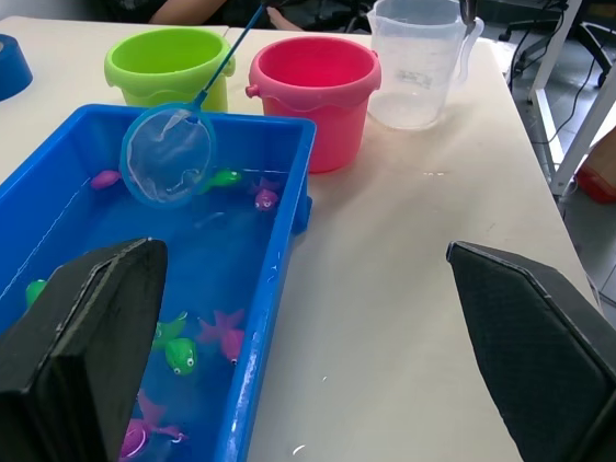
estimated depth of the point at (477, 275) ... 4 inches
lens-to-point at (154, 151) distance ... 12 inches
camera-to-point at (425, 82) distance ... 18 inches
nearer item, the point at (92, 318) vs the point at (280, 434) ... The point at (92, 318)
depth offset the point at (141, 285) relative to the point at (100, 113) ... -11 inches
